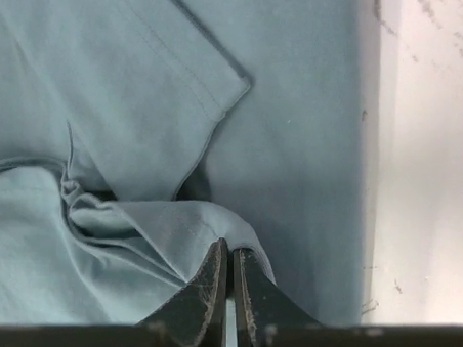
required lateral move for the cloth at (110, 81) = Left
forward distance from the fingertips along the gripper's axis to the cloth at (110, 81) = 9.4cm
